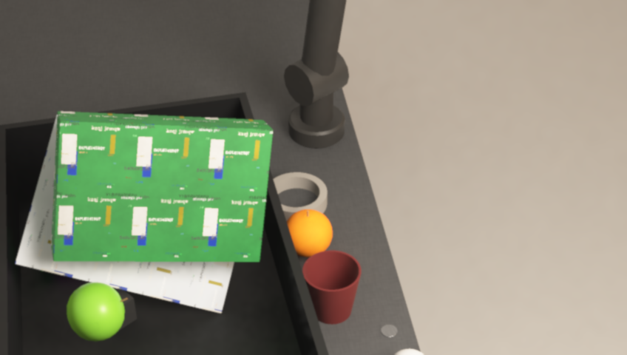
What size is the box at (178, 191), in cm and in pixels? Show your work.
Physical size ≈ 28.2 cm
Opposite edges: (54, 186), (265, 195)
Size in pixels = sqrt((265 - 54)^2 + (195 - 186)^2) = 211 px
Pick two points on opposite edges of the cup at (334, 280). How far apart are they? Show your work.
Physical size ≈ 10.1 cm
Opposite edges: (325, 251), (347, 318)
Size in pixels = sqrt((347 - 325)^2 + (318 - 251)^2) = 71 px
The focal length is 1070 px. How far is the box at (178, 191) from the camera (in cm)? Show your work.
Distance = focal length * physical size / size in pixels = 1070 * 28.2 / 211 = 143.0 cm
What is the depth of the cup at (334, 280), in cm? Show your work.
Distance = focal length * physical size / size in pixels = 1070 * 10.1 / 71 = 152.2 cm
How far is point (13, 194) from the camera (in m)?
1.668
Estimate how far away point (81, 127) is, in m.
1.366
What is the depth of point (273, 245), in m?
1.602
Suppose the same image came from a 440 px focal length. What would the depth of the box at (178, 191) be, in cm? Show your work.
Distance = focal length * physical size / size in pixels = 440 * 28.2 / 211 = 58.8 cm
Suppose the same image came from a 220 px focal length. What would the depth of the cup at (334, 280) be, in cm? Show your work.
Distance = focal length * physical size / size in pixels = 220 * 10.1 / 71 = 31.3 cm
